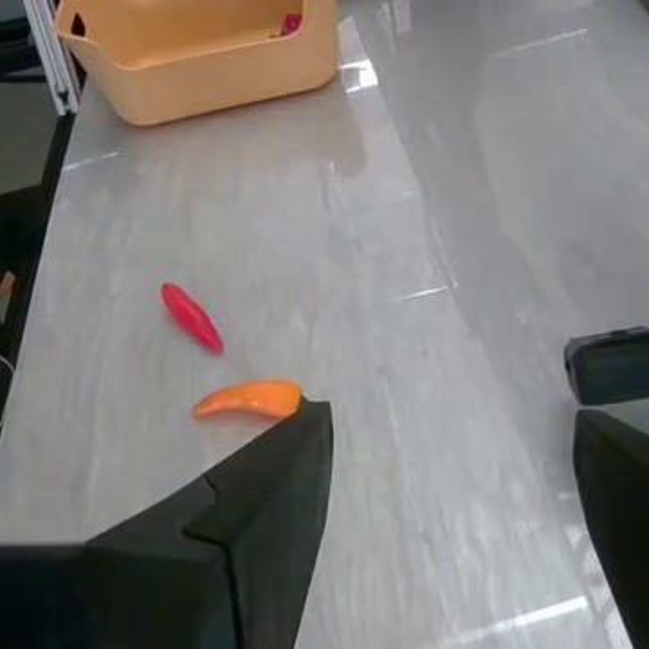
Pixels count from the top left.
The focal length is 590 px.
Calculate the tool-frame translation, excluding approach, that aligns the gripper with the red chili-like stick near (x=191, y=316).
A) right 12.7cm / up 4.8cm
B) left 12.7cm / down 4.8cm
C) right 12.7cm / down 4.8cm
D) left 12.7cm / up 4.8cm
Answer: B)
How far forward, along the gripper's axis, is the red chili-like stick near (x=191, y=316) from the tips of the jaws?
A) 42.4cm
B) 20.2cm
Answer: B)
